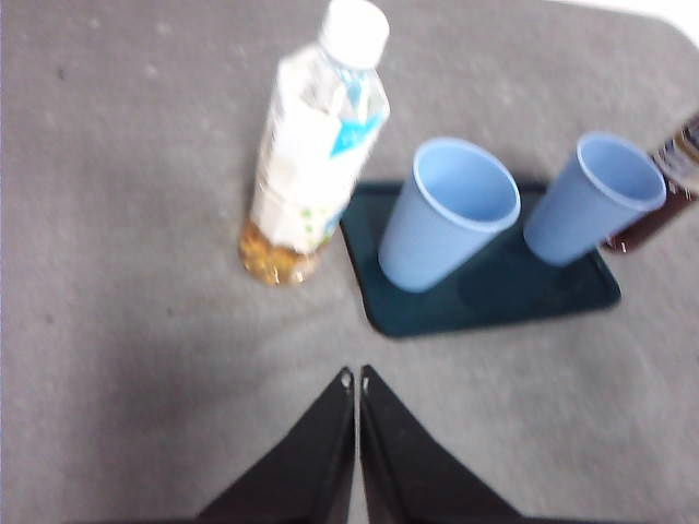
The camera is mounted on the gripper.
Relative to the claw's center line in the wrist camera, how far up or down is the bottle at (329, 108)?
A: 0.056 metres up
B: 0.056 metres down
A
In the left-right direction, how far is the dark tray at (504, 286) from the fingers?
A: 0.131 metres to the left
B: 0.131 metres to the right
B
Please estimate how far the bottle at (329, 108) lies ahead of the gripper tips along its pointing axis.
A: 0.512 metres
B: 0.285 metres
C: 0.921 metres
D: 0.159 metres
D
